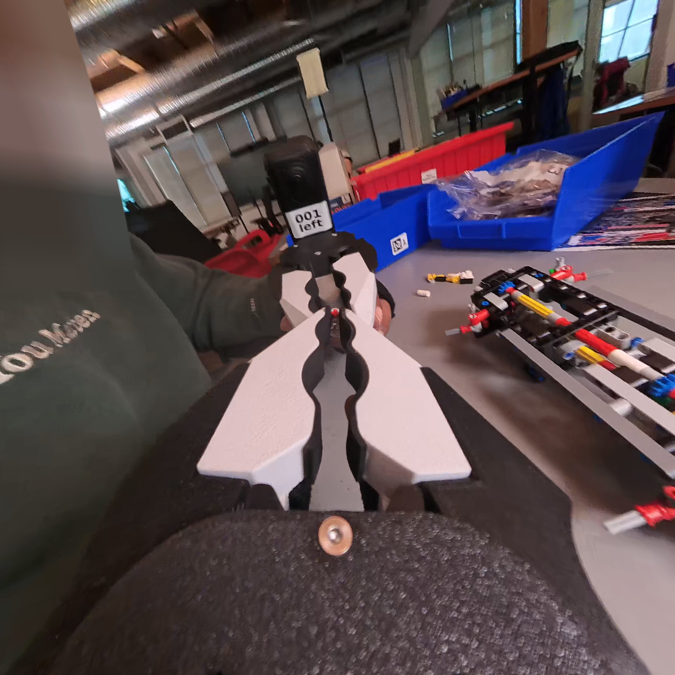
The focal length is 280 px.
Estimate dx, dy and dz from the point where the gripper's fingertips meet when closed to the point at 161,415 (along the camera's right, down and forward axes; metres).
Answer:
(-0.155, 0.083, 0.097)

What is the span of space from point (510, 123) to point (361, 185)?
1.338 feet

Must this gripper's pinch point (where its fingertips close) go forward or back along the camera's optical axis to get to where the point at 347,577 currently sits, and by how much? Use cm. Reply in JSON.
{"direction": "back", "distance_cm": 10.8}

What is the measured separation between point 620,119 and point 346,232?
2286 mm

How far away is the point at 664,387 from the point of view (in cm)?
14.1

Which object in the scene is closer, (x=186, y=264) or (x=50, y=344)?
(x=50, y=344)

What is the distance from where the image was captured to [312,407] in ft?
0.260

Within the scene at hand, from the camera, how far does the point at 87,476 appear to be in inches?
6.93

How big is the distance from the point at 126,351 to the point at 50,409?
0.082 meters

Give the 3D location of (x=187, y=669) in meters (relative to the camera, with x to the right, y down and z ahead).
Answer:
(-0.019, 0.043, 0.037)

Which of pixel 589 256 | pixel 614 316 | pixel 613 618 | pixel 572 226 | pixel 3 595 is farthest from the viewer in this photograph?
pixel 572 226

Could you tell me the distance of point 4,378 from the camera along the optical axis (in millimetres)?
163

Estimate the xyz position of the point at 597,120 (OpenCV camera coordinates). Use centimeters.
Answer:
(155.1, -129.9, 169.2)

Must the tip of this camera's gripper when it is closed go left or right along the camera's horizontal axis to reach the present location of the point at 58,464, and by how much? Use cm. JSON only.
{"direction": "left", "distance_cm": 16.4}

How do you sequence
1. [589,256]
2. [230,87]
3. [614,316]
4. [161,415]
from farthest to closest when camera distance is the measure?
1. [230,87]
2. [589,256]
3. [161,415]
4. [614,316]

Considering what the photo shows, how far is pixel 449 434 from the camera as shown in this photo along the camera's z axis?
0.237ft

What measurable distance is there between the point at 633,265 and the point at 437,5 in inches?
269.91

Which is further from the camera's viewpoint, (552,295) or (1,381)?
(552,295)

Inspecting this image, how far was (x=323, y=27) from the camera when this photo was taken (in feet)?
14.573

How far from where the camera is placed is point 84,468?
6.96 inches

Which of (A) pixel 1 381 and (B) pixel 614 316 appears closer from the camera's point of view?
(A) pixel 1 381

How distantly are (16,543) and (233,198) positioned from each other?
4218 millimetres

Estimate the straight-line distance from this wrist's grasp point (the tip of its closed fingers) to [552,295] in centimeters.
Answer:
19.0

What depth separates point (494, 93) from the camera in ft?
8.760

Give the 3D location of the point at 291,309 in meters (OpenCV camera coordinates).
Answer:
(-0.032, -0.019, 0.197)

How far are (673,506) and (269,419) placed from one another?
16.9 centimetres

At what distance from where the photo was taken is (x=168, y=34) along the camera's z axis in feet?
12.013
